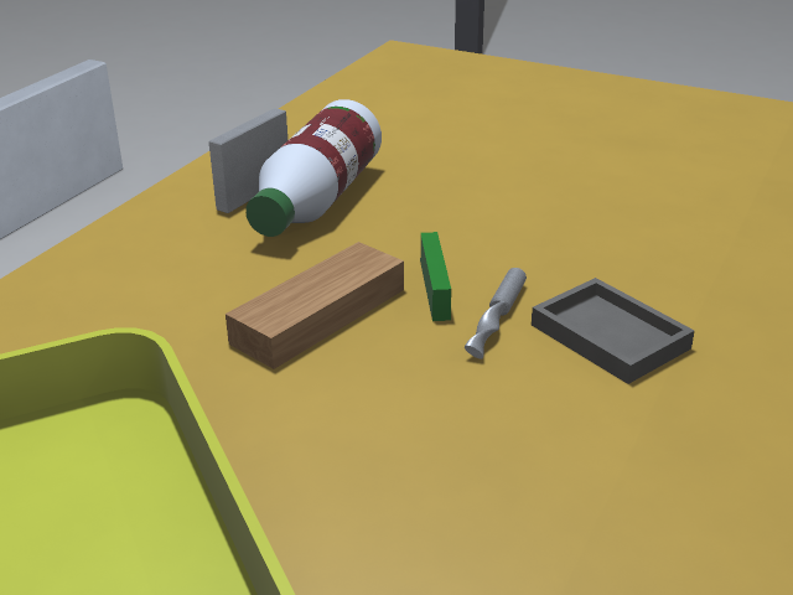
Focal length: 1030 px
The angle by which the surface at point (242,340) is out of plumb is 0 deg.
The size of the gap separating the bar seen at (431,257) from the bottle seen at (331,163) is 79 millimeters.
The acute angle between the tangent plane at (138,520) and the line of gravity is 90 deg.
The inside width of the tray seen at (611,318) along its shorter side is 46 millimeters.
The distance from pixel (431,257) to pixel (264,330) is 125 millimeters.
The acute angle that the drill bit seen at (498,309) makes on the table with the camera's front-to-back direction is 22 deg.
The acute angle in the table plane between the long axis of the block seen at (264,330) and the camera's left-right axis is 49 deg.
